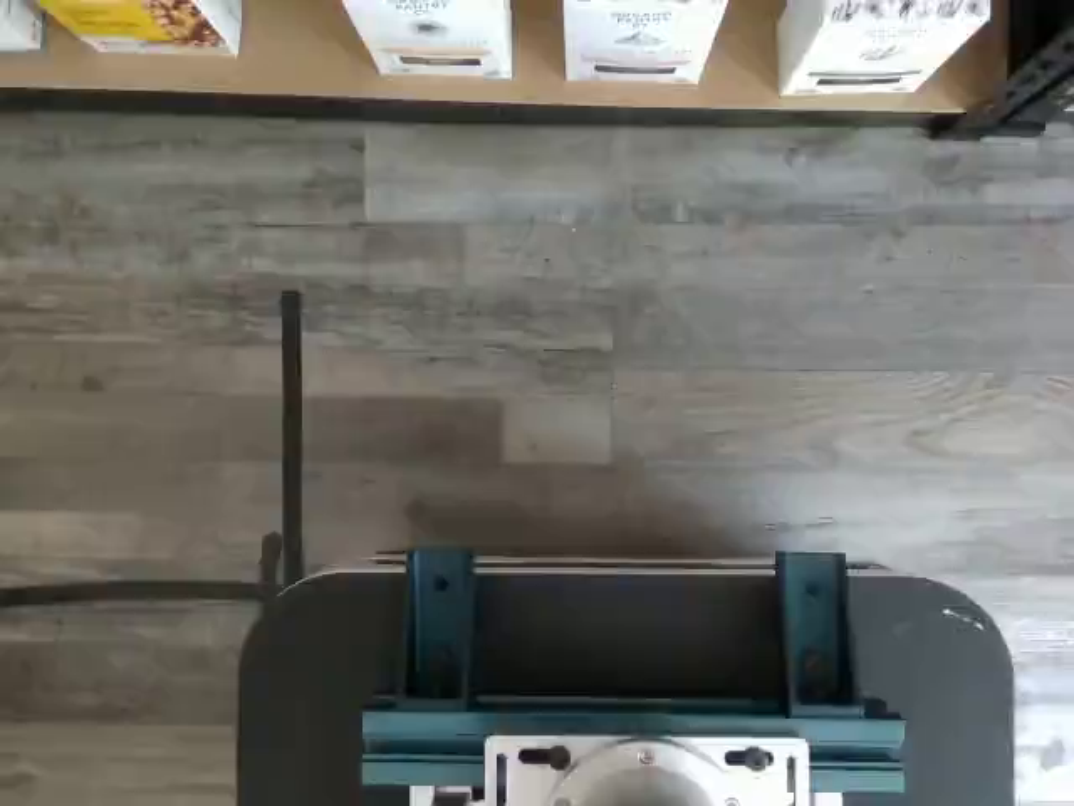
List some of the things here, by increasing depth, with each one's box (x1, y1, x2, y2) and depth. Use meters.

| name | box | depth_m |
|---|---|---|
| white box | [777, 0, 990, 96] | 0.785 |
| white box | [564, 0, 727, 84] | 0.810 |

